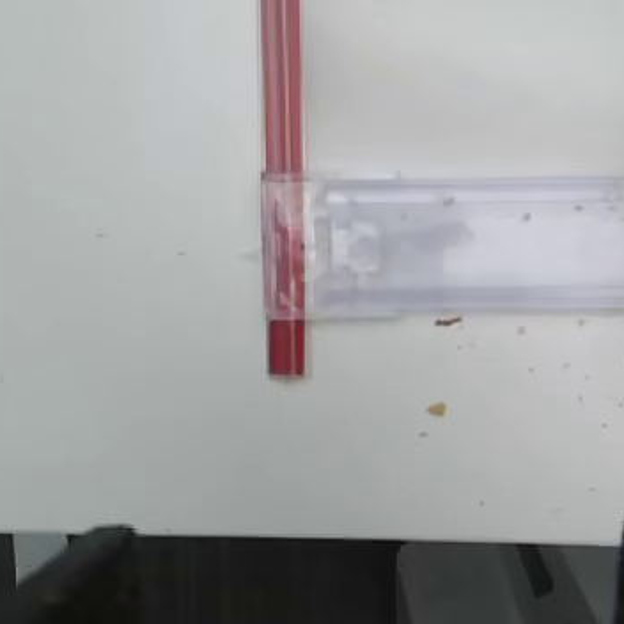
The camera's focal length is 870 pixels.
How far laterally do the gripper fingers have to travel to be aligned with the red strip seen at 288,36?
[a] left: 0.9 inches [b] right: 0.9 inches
a
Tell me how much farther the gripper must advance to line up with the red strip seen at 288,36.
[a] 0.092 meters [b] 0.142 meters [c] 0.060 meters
b
